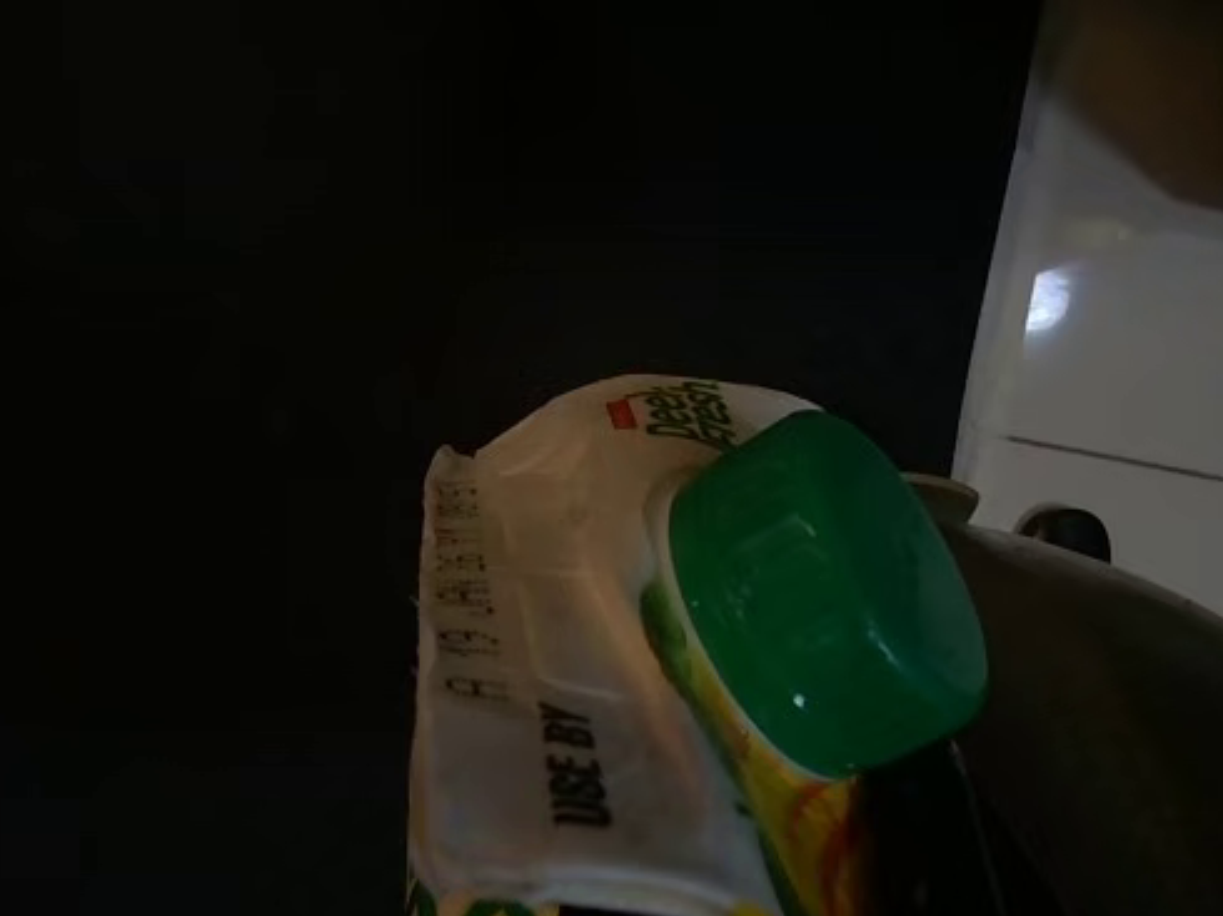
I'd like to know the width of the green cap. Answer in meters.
0.019 m

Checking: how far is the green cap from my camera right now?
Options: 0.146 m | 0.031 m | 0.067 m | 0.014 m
0.067 m

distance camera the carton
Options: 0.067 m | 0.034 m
0.067 m

